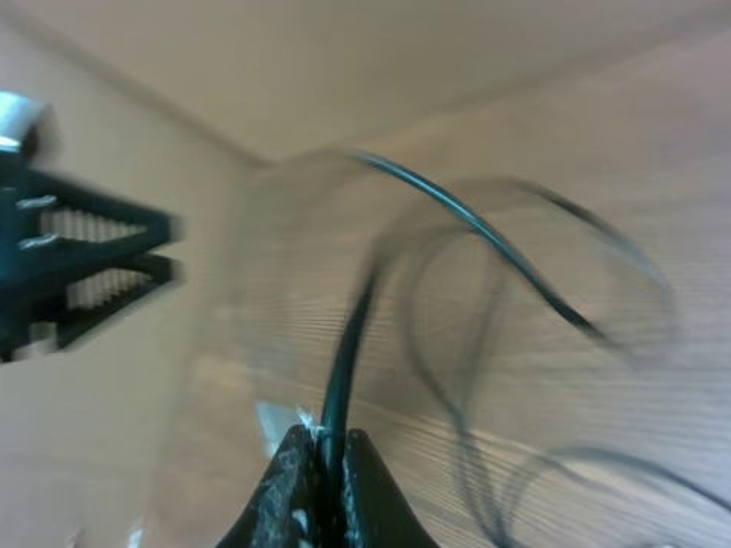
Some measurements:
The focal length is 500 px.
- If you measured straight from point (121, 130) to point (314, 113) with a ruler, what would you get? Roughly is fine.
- 355 millimetres
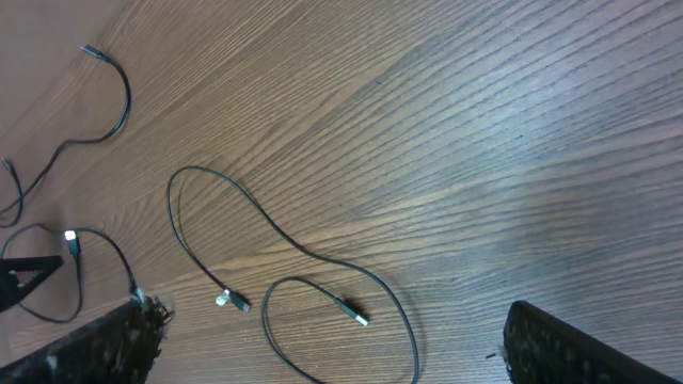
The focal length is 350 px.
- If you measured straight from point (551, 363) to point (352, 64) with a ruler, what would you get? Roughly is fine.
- 289 millimetres
